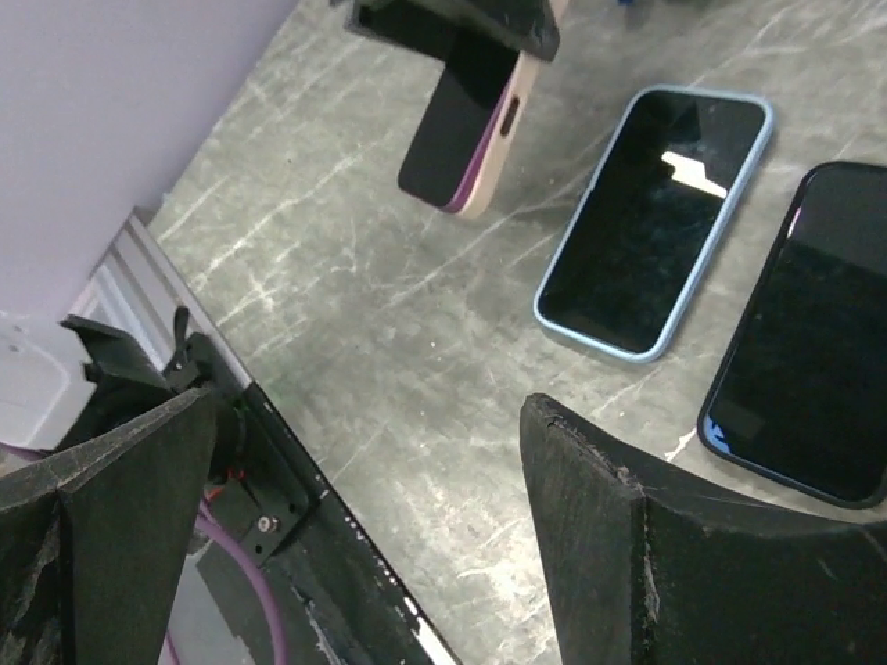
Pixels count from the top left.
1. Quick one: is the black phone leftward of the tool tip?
no
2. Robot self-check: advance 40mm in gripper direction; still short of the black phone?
yes
